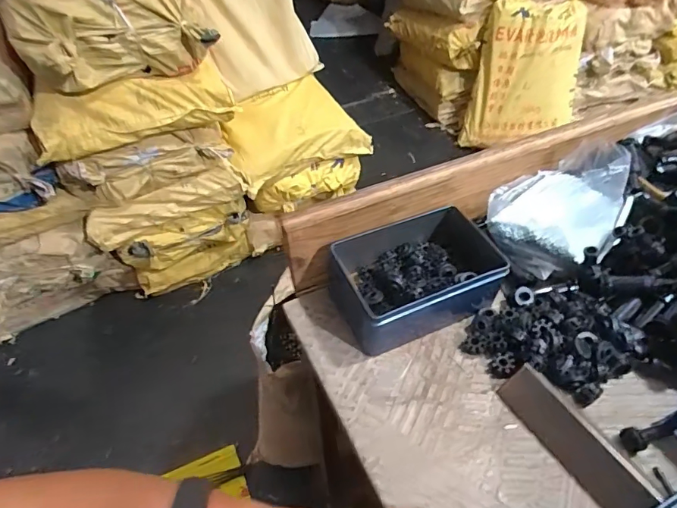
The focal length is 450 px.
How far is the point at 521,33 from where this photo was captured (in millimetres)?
1805

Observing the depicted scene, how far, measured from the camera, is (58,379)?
4.287 feet

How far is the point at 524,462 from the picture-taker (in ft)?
1.157

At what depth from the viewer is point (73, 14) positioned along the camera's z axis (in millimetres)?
884

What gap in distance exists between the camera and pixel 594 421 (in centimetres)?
37.8

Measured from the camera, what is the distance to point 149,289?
4.727 feet

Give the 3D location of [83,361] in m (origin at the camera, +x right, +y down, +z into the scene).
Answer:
(-0.761, 0.320, 1.341)

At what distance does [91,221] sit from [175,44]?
534mm

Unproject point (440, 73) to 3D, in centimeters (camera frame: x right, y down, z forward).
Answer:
(47.5, -84.7, 211.0)

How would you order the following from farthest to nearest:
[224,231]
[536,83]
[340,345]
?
[536,83] → [224,231] → [340,345]

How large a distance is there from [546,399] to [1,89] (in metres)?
1.173

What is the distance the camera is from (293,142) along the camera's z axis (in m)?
1.355

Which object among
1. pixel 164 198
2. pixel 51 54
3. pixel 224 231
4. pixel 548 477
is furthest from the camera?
pixel 224 231

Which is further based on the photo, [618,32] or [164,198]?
[618,32]

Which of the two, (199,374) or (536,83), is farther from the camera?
(536,83)

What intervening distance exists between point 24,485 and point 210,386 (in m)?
1.108

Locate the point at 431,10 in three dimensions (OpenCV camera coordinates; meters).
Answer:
(0.430, -1.121, 2.078)

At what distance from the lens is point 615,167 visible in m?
0.437

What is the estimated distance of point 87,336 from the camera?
4.545ft

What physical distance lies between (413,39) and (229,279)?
1442 mm

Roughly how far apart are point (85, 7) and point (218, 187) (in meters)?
0.536

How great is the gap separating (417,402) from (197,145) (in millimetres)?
1038

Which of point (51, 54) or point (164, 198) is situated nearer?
point (51, 54)
